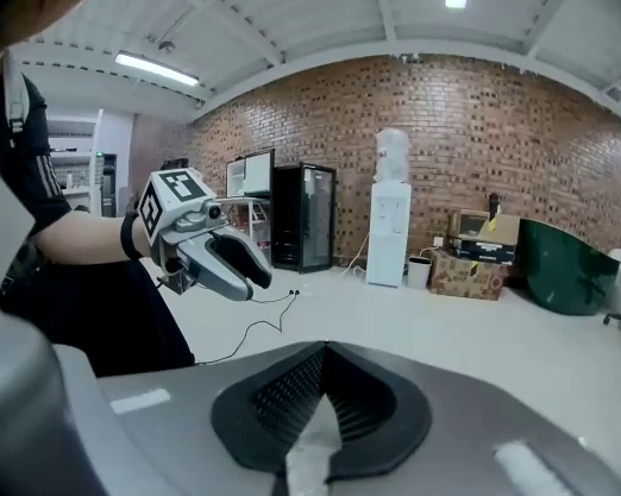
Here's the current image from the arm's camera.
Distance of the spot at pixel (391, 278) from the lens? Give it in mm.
1373 mm from the camera.
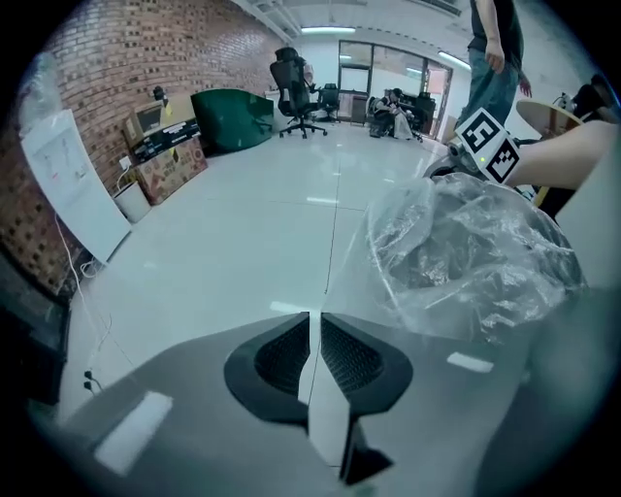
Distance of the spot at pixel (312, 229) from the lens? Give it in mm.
545 mm from the camera.
